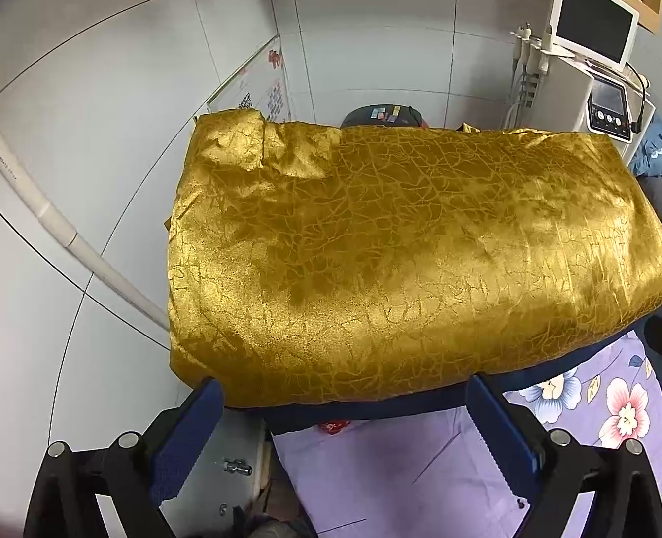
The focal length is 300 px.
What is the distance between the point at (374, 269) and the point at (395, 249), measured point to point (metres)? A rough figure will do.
0.02
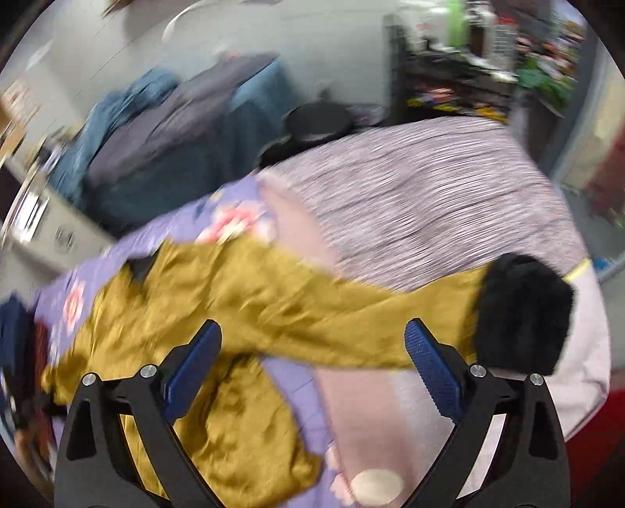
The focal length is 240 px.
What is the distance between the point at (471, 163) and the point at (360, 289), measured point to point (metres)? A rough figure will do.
0.26
